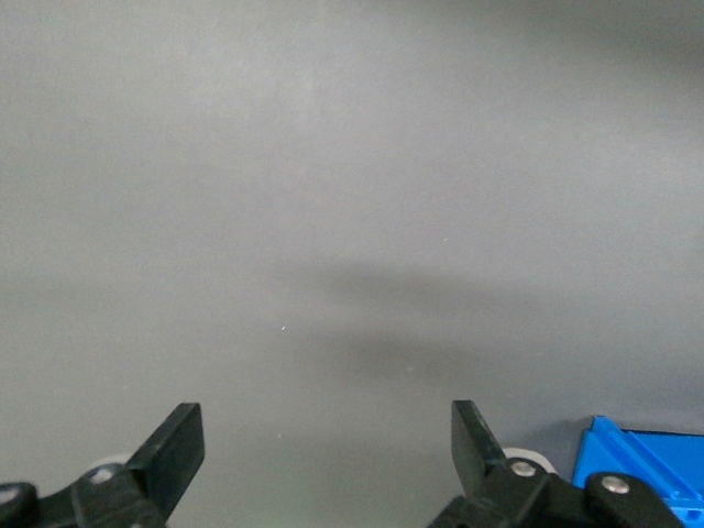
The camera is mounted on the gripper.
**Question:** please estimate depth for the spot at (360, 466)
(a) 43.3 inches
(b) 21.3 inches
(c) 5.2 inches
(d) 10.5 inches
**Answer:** b

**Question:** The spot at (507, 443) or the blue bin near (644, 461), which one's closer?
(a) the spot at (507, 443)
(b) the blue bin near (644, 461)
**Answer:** b

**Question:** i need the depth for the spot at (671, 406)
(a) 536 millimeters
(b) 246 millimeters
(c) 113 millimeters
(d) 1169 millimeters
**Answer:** a

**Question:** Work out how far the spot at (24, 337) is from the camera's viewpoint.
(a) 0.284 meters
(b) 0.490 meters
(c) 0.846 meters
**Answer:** b

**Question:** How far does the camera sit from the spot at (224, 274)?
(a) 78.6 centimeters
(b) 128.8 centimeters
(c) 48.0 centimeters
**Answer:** c

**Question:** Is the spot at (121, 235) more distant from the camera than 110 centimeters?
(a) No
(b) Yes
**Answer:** a

